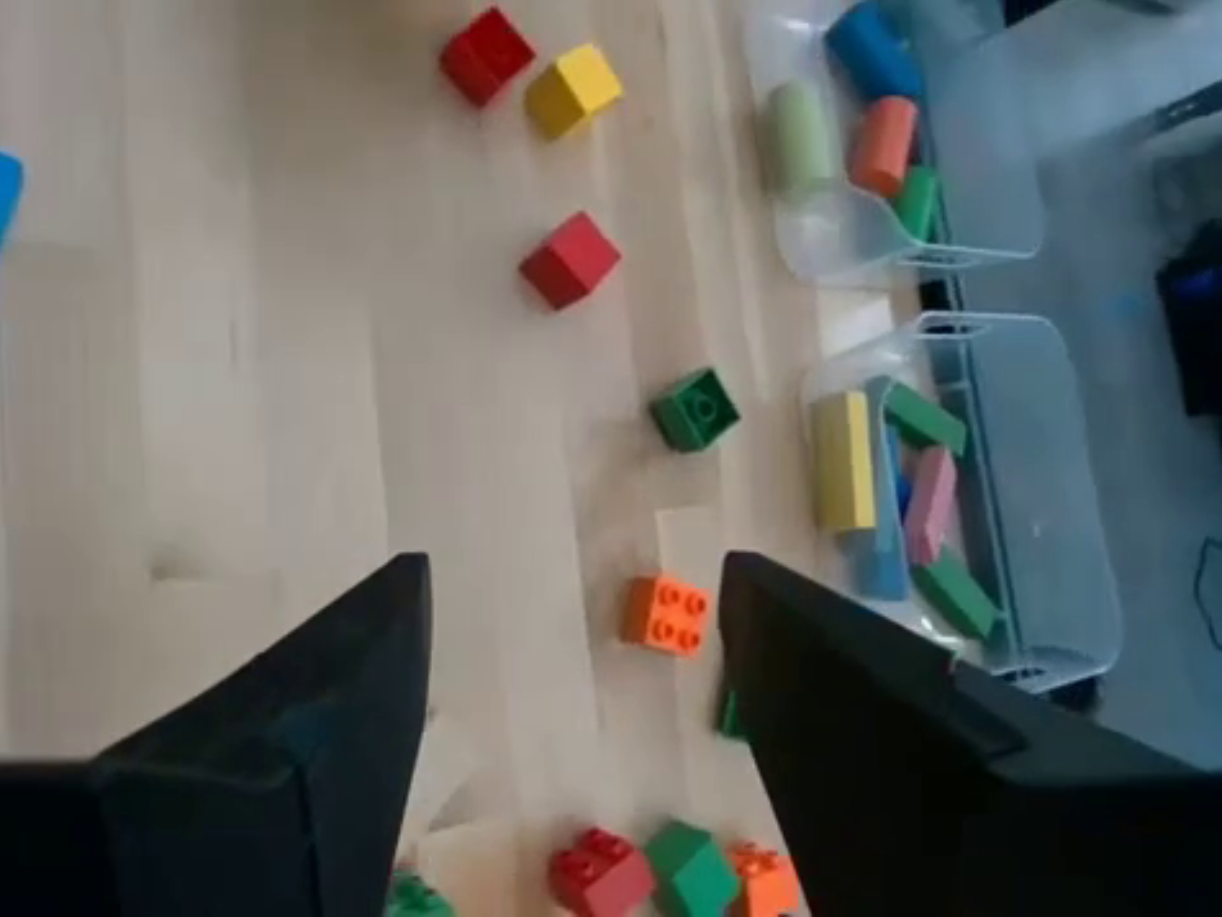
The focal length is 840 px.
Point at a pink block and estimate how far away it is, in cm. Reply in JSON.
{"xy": [935, 468], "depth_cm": 49.4}
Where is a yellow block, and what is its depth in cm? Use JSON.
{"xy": [576, 91], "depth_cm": 40.3}
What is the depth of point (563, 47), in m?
0.443
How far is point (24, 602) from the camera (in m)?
0.291
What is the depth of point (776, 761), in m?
0.099
